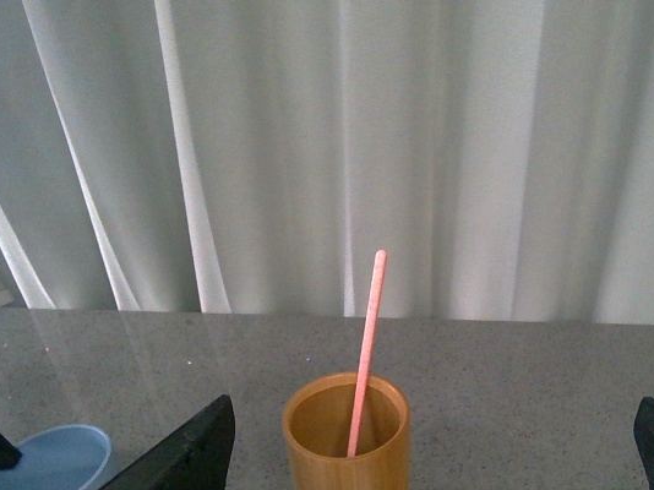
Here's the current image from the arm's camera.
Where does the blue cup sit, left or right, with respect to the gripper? left
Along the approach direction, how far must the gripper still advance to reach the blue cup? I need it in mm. roughly 164 millimeters
